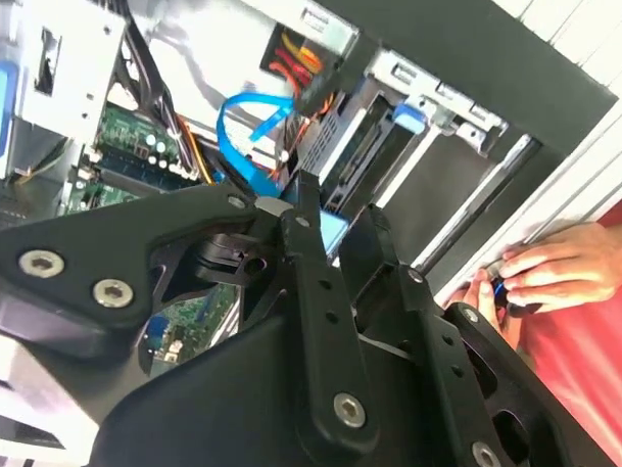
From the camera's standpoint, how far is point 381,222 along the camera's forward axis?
0.506ft

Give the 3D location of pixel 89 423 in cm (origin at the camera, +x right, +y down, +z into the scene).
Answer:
(-3.4, 2.9, 6.1)

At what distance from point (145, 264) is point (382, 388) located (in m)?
0.053

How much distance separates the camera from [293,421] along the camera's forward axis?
2.67 inches

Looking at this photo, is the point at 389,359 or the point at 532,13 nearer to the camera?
the point at 389,359

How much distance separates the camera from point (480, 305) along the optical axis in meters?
0.497

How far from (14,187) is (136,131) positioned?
0.115 meters

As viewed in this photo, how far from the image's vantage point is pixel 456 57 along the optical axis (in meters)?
0.178

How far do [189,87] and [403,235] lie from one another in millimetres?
218

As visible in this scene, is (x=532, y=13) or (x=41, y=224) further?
(x=532, y=13)

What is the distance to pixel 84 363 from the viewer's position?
67mm

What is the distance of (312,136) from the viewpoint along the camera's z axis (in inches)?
11.05

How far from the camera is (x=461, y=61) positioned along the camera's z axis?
18.0 cm

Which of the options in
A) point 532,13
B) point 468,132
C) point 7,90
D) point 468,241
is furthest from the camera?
point 532,13

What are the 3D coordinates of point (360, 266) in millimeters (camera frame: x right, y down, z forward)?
(18, 12, 148)

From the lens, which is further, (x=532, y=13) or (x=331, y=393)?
(x=532, y=13)

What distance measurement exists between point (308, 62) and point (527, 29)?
0.316ft

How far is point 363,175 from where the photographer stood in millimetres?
232

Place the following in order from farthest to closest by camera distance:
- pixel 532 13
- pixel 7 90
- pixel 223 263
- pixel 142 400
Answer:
pixel 532 13, pixel 7 90, pixel 223 263, pixel 142 400

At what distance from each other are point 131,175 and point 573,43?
15.85 inches

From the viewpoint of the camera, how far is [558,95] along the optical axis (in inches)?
7.66

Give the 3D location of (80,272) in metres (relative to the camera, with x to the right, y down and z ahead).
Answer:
(-0.040, 0.007, 0.069)

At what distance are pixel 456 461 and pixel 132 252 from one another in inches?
2.72
